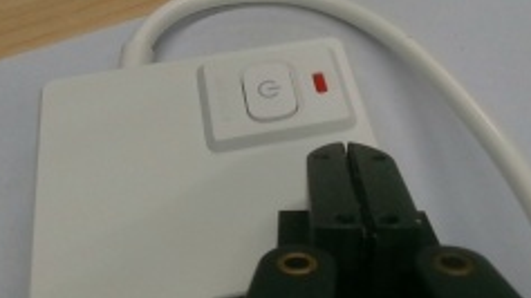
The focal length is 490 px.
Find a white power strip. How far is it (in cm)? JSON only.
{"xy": [178, 142], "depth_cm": 12.4}
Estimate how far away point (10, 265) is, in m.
0.133
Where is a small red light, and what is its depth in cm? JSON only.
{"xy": [321, 84], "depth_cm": 13.2}
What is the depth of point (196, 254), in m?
0.110
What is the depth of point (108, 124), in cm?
12.7
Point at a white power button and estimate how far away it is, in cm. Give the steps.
Pixel: (267, 77)
Endpoints: (244, 96), (293, 87)
Size in the image = √((293 − 244)² + (96 − 87)²) = 50 px
True size ≈ 1.3 cm
Distance = focal length × true size / size in the image = 490 × 1.3 / 50 = 12.7 cm
